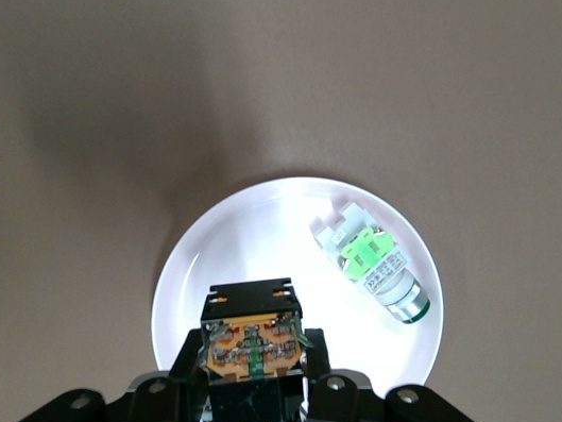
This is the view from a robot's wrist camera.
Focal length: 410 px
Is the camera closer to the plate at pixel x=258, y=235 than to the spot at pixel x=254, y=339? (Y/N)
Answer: N
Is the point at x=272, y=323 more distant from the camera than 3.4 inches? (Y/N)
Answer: Y
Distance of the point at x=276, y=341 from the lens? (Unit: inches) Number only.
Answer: 5.5
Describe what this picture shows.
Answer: A robot gripper is positioned over a round white plate holding a small white and green component with a silver end, on a plain brownish-grey surface.
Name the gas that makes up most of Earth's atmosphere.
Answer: Nitrogen
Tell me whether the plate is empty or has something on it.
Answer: The plate has something on it.
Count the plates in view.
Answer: One plate
